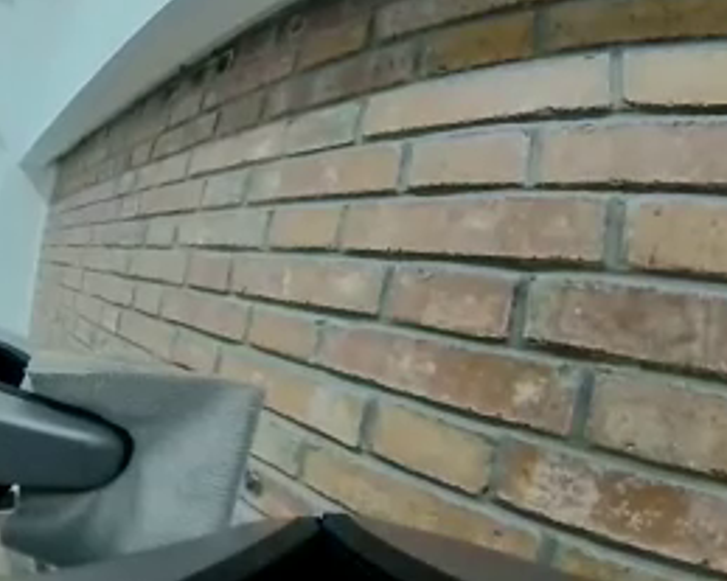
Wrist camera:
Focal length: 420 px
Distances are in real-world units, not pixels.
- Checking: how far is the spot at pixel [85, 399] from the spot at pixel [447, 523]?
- Around 27.9 cm.
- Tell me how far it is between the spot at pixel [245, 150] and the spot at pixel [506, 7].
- They're about 37.0 cm apart.
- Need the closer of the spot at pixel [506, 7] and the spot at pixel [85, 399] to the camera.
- The spot at pixel [85, 399] is nearer the lens.
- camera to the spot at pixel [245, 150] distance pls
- 56.0 cm.
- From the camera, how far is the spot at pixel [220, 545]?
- That's 8.1 cm.
